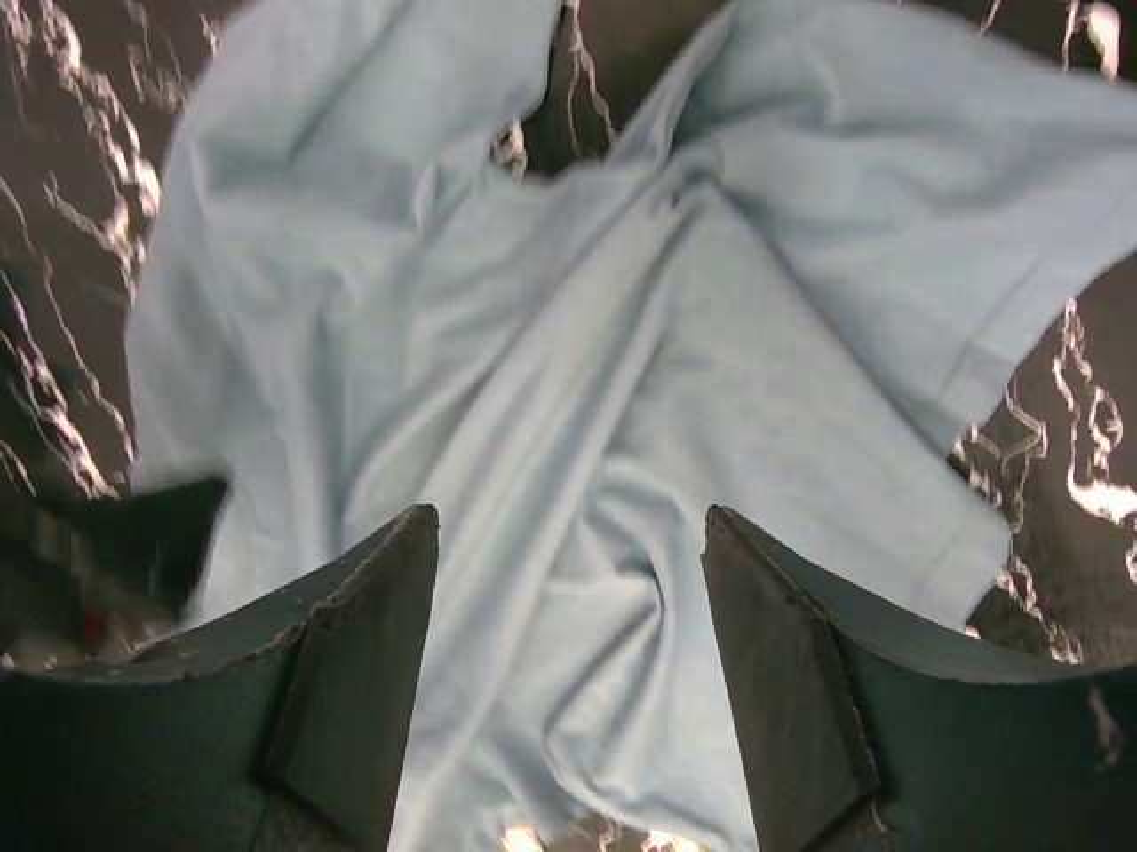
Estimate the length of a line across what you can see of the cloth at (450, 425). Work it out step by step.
True size: about 44.1 cm
Edges: (137, 425), (963, 425)
Size in the image = 963 - 137 = 826 px
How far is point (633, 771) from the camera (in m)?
0.401
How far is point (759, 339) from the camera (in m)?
0.318
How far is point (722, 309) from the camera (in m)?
0.318
